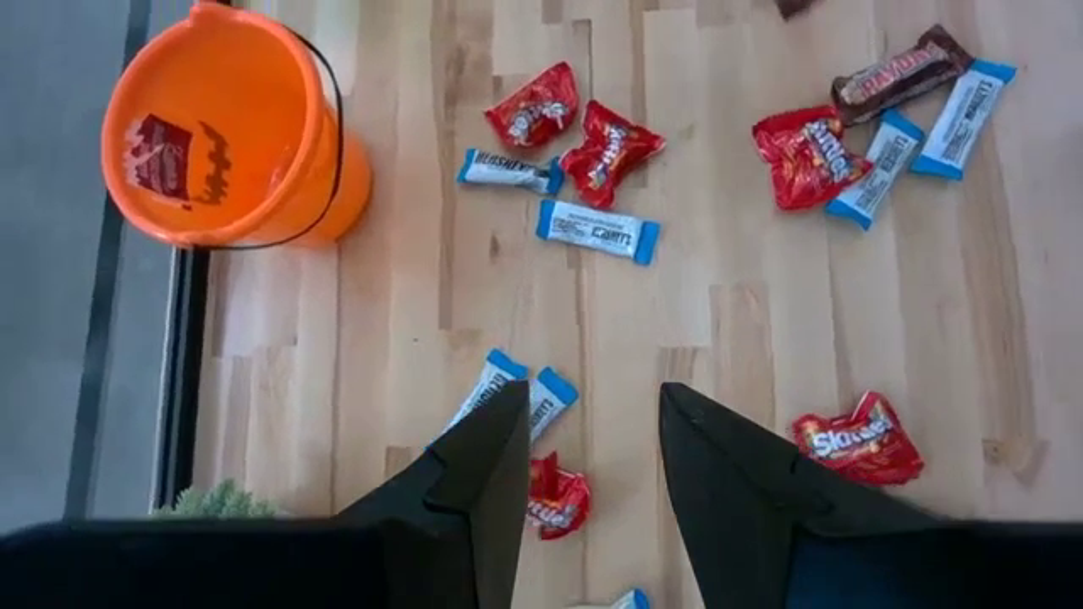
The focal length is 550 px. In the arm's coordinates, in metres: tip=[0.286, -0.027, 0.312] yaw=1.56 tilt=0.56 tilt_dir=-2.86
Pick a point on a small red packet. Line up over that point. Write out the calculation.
Small red packet: pixel (818, 168)
Going straight down, the gripper lands at: (636, 409)
Gap right in the image ~ 0.137 m
Gap up in the image ~ 0.173 m
Image right, in the arm's axes = (cos(yaw), sin(yaw)) = (cos(1.56), sin(1.56)) = (0.011, 1.000)
Image up, in the arm's axes = (-sin(yaw), cos(yaw)) = (-1.000, 0.011)
Move = gap right * image right + gap up * image up = 0.137 * (0.011, 1.000) + 0.173 * (-1.000, 0.011) = (-0.171, 0.139) m
New position = tip + move = (0.286, -0.027) + (-0.171, 0.139) = (0.115, 0.112) m
Distance to move = sqrt((-0.171)**2 + 0.139**2) = 0.220 m
Lined up before the move (within 0.02 m)? 0.220 >= 0.02, so no
